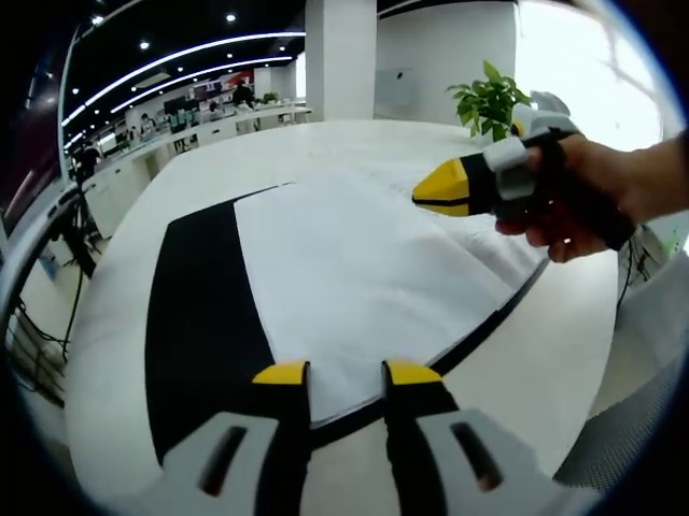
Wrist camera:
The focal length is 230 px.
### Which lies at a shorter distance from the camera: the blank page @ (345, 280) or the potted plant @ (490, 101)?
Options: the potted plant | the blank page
the blank page

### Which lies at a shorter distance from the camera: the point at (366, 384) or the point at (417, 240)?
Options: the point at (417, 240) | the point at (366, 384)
the point at (366, 384)

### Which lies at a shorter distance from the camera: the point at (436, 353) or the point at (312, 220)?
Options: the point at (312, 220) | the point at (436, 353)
the point at (436, 353)

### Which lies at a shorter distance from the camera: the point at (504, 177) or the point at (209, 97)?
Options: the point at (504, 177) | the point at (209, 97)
the point at (504, 177)

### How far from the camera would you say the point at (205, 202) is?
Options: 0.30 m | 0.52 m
0.30 m

